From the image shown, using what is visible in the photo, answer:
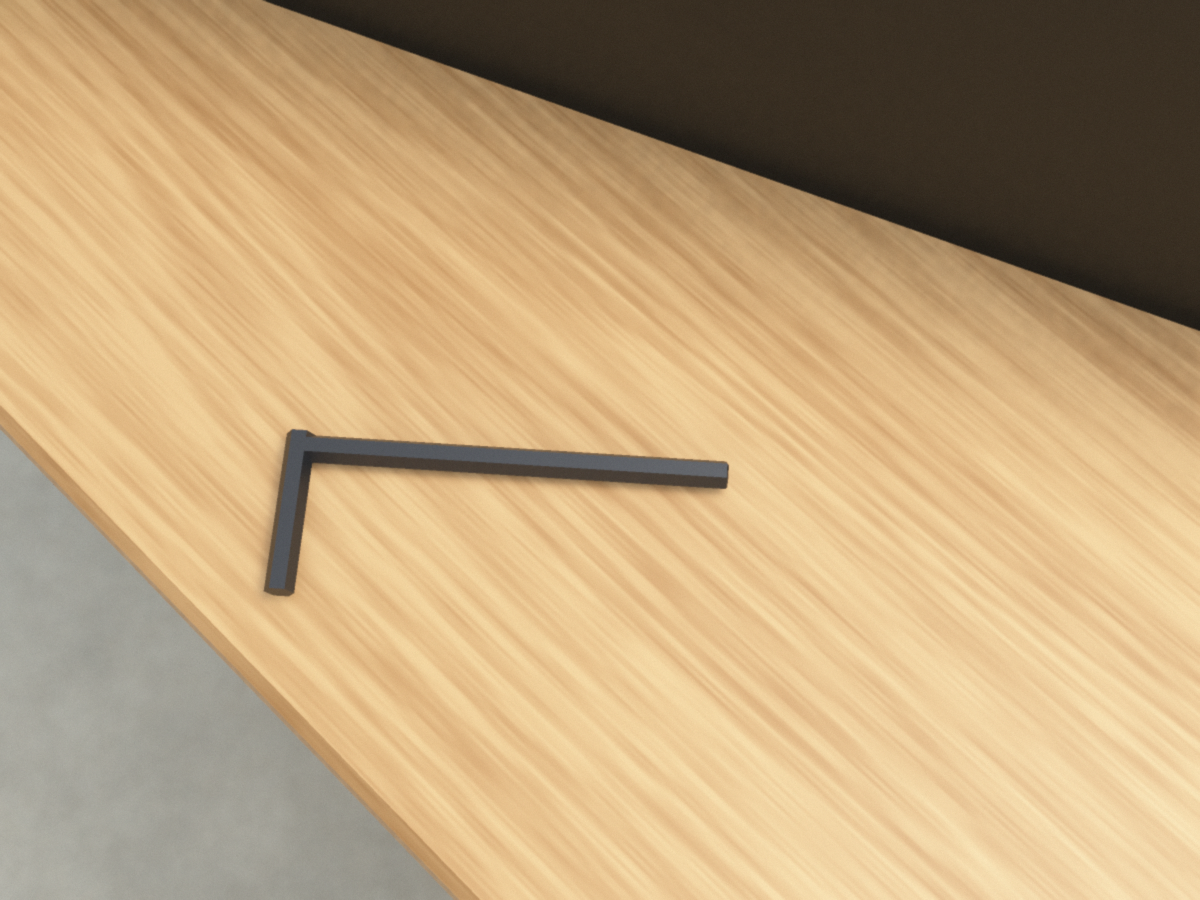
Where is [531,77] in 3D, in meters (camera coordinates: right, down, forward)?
(-0.011, -0.062, 0.261)

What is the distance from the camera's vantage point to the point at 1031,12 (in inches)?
7.97

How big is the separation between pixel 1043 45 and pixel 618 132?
7.9cm

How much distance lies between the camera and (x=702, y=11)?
0.748 ft

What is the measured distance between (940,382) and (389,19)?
0.360 ft

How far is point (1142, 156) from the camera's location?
0.219m

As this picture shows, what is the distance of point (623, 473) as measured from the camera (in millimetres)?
237

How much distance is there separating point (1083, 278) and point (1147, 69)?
5.3 centimetres

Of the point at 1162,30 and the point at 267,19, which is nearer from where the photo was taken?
the point at 1162,30

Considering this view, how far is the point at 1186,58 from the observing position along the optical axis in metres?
0.199

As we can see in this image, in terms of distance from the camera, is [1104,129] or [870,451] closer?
[1104,129]

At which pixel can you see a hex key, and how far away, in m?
[451, 460], 0.236 m

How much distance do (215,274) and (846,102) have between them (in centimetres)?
10.4

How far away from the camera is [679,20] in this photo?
23.2cm

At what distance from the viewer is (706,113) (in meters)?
0.251

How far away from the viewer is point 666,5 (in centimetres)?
23.0

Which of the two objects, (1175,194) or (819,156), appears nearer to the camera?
(1175,194)

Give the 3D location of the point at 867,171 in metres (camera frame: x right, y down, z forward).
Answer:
(0.043, -0.044, 0.248)
